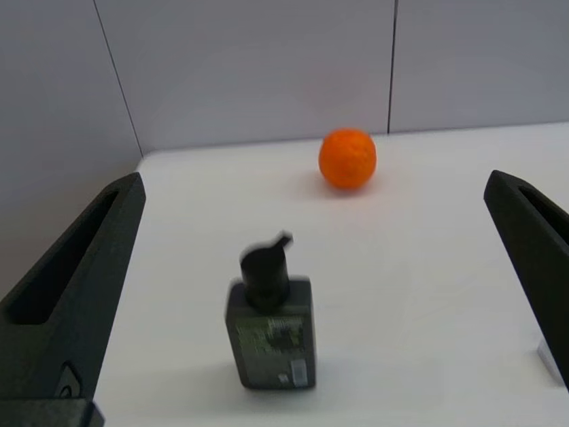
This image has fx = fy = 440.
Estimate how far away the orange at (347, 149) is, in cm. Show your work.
True span ≈ 7.6 cm
Edge pixels: (347, 128), (347, 188)
Span in the image = 188 - 128 = 60 px
Distance from the camera = focal length × true span / span in the image = 440 × 7.6 / 60 = 55.7 cm
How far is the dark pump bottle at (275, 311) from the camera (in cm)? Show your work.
True span ≈ 6.1 cm
Edge pixels: (226, 315), (312, 309)
Span in the image = √((312 - 226)² + (315 - 309)²) = 86 px
Distance from the camera = focal length × true span / span in the image = 440 × 6.1 / 86 = 31.2 cm
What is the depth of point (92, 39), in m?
0.59
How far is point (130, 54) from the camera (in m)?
0.61
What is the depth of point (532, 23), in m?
0.59
